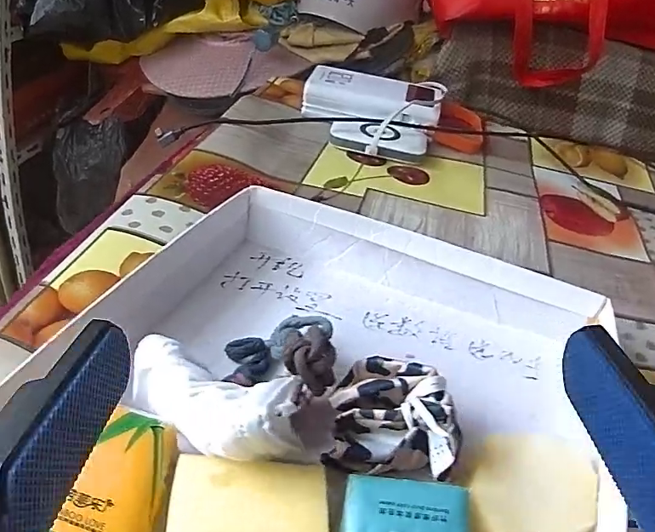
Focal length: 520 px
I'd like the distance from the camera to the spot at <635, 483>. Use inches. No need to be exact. 3
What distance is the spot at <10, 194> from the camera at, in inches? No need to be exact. 35
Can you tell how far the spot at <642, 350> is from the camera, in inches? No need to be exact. 12
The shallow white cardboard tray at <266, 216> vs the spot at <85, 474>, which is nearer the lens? spot at <85, 474>
